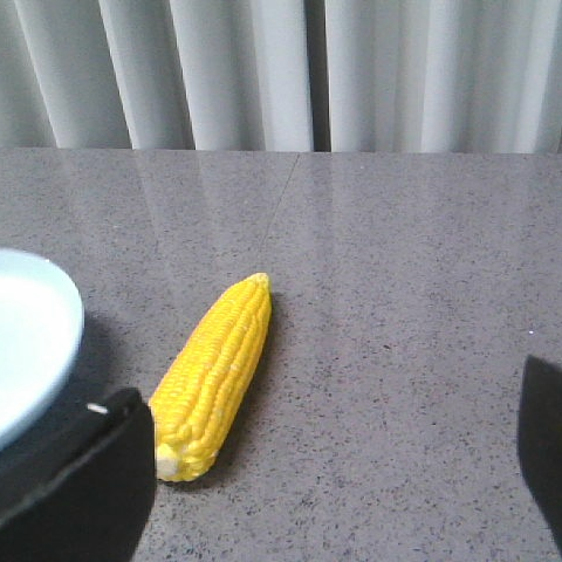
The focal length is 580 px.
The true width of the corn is 4.5 cm.
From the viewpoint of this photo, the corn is 31.7 cm away.
